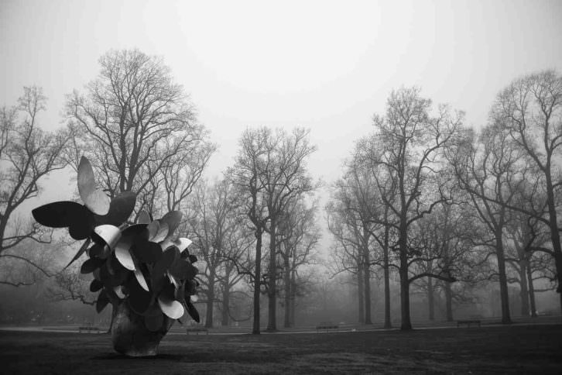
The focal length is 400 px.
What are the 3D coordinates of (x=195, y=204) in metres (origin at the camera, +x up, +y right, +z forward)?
(-1.59, -8.17, 38.53)

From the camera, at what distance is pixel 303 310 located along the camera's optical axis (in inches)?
1996

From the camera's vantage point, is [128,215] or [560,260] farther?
[560,260]

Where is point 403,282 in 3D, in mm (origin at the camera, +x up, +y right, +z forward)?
(-5789, 7490, 24641)

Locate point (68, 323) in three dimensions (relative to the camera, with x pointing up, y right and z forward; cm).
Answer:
(-1639, -2563, 4869)

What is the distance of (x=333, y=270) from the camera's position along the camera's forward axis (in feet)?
130

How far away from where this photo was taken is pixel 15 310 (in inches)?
1658

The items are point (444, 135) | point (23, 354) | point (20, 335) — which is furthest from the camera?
point (444, 135)

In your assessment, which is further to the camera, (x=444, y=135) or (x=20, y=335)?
(x=444, y=135)

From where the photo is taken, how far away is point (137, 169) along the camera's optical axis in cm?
2450

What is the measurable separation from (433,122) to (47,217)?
22.1m

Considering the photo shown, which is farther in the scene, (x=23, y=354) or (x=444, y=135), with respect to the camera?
(x=444, y=135)

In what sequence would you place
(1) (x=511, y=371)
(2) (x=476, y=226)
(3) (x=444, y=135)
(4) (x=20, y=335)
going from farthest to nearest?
(2) (x=476, y=226)
(3) (x=444, y=135)
(4) (x=20, y=335)
(1) (x=511, y=371)

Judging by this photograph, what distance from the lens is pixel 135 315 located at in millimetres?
11648

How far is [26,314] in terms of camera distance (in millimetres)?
43750

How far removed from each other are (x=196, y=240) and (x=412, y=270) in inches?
1163

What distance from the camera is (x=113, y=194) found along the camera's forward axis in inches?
953

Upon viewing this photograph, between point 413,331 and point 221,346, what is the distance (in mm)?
12455

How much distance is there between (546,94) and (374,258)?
17331mm

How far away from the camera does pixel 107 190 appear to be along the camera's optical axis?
2430 centimetres

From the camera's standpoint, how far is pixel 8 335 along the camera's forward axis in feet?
66.2

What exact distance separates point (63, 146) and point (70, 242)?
248 inches

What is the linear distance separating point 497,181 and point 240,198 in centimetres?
1755
